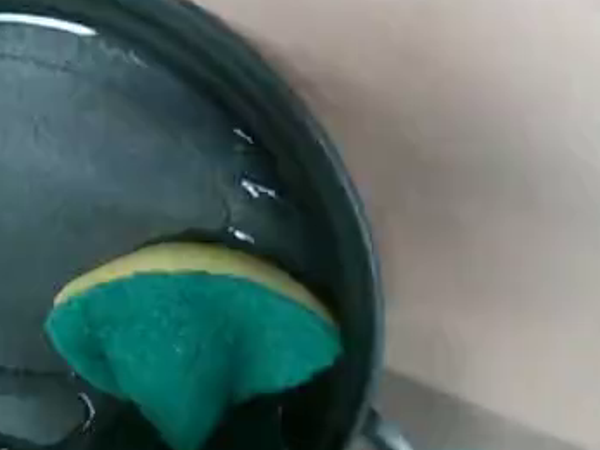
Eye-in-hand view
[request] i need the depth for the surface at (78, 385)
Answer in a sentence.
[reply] The z-distance from the camera to the surface at (78, 385) is 6.8 inches.
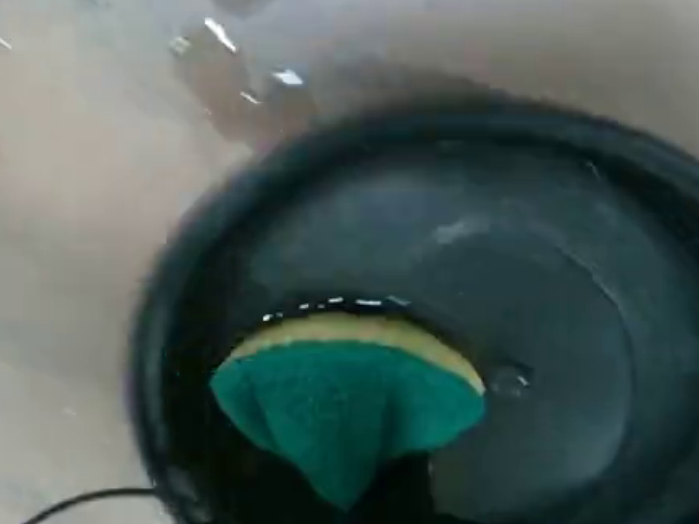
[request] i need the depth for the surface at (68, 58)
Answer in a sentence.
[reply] The z-distance from the camera to the surface at (68, 58) is 6.1 inches.
